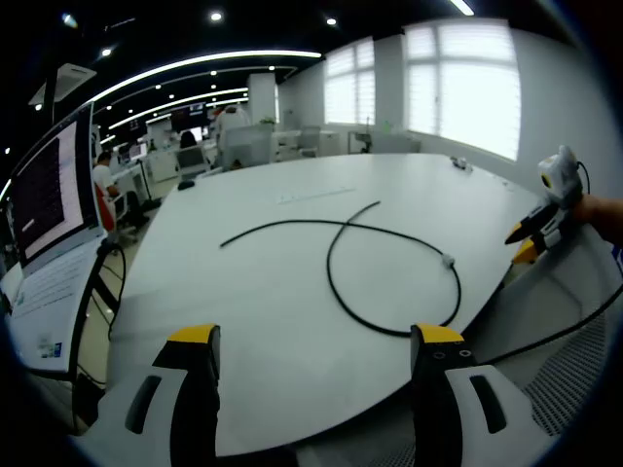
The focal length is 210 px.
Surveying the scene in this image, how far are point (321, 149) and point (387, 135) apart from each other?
1.762 metres

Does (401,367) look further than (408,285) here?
No

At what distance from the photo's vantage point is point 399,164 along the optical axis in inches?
41.37

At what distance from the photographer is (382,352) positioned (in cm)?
23.1

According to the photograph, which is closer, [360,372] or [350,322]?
[360,372]

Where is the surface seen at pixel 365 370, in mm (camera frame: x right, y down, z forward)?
(63, 168, 213)

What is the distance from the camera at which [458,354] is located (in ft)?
0.208

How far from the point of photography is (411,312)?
0.924ft

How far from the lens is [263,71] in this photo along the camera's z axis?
151.62 inches

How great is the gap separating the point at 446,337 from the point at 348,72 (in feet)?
13.762

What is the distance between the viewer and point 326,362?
0.225 metres

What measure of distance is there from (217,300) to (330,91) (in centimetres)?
440.3

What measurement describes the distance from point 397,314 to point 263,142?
1.490 meters

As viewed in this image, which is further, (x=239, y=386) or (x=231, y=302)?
(x=231, y=302)

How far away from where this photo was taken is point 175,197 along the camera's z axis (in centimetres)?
69.0

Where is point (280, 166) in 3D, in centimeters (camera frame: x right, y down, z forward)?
(-16.4, -33.4, 95.0)

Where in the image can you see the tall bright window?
(458, 83)

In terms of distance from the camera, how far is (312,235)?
45.9 centimetres
